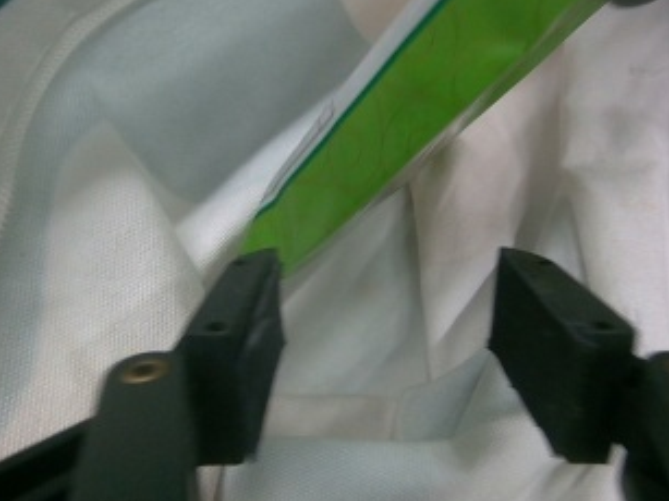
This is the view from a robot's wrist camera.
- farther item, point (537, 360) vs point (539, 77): Point (539, 77).
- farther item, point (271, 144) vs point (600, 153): Point (600, 153).
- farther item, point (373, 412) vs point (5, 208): Point (373, 412).
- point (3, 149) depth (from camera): 10.3cm.
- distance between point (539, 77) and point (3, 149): 19.4cm.
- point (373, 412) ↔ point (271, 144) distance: 9.3cm.
